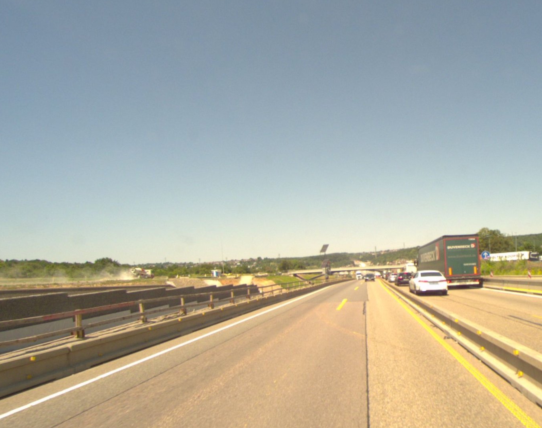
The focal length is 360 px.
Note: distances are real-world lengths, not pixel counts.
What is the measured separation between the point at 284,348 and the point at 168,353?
109 inches

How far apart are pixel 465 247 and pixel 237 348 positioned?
20281mm

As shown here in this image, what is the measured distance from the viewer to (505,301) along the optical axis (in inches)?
560

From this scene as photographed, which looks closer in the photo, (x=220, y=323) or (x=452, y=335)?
(x=452, y=335)

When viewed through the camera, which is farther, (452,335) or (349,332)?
(349,332)

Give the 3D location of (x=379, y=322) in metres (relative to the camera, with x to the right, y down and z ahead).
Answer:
(3.37, 3.36, 10.73)

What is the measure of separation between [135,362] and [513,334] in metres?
8.61

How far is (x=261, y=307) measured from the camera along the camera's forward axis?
59.8 feet

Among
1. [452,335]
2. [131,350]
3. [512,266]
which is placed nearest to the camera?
[452,335]

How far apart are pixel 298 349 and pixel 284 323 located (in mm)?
4440

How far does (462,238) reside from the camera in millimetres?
23048

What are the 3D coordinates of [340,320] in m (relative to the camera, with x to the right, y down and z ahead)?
(2.28, 3.51, 11.63)

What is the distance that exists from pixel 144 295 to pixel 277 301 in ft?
149

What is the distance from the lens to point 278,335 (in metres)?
9.66

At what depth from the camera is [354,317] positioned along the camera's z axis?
39.6 feet

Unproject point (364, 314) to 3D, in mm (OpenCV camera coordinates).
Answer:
(3471, 3717, 12971)

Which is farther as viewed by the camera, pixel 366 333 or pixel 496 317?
pixel 496 317

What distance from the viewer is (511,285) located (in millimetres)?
18816

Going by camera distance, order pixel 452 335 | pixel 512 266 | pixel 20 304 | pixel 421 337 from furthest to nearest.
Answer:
pixel 512 266
pixel 20 304
pixel 421 337
pixel 452 335

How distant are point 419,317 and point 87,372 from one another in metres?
8.99

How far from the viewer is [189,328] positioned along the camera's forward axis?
11468mm

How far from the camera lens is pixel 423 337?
7.74 meters

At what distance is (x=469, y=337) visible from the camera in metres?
5.53
